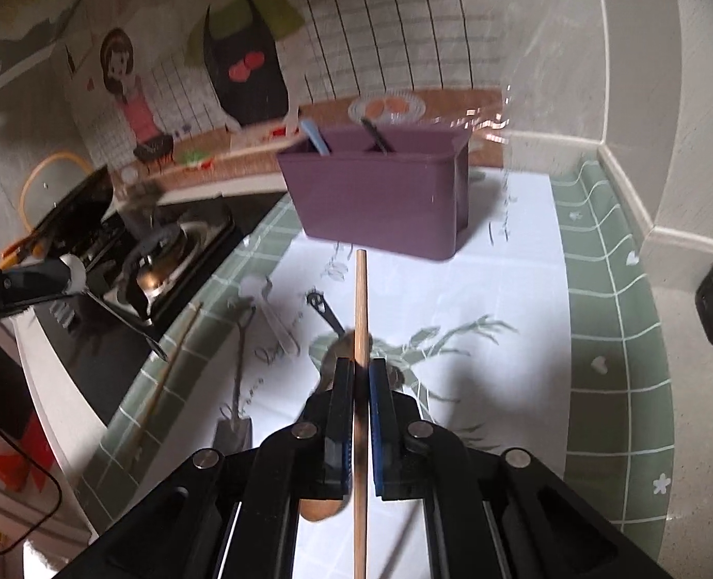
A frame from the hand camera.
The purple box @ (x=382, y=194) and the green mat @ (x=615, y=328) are 23 cm apart.
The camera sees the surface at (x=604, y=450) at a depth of 14 cm.
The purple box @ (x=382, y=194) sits 27 cm from the camera.
